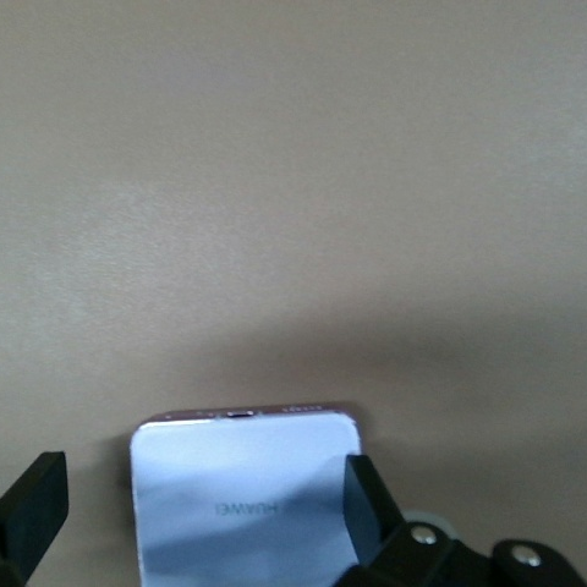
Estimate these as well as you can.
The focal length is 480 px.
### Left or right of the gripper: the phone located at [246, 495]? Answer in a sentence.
In this image, the phone located at [246, 495] sits on the gripper's right.

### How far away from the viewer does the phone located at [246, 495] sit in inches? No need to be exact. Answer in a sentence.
Seen from the camera, the phone located at [246, 495] lies at a depth of 6 inches.

